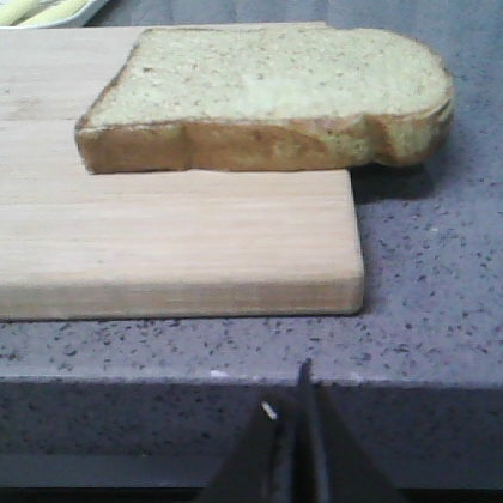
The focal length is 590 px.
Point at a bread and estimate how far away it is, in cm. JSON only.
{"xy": [284, 98], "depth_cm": 22.8}
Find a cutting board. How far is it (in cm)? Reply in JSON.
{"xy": [16, 234], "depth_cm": 19.6}
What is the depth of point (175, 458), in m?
0.189
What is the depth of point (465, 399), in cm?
16.7
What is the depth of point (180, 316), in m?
0.186
